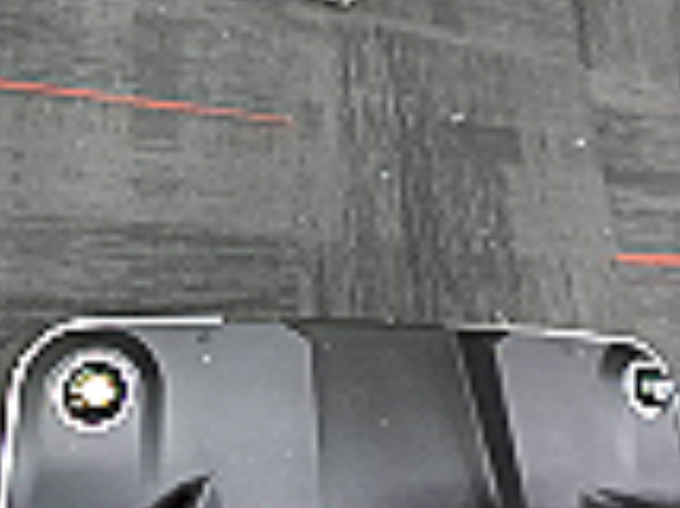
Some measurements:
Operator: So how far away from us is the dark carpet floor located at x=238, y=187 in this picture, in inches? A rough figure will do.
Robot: Close to 31 in.
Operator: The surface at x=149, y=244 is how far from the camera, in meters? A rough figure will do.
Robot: 0.72 m or so.
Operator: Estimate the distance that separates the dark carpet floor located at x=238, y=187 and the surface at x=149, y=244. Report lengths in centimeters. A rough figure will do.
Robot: roughly 15 cm
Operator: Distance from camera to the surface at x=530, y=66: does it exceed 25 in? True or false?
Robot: True.
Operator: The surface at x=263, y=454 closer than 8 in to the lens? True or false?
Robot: False.
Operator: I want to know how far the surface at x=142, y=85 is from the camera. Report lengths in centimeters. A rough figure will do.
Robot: It's 77 cm away.
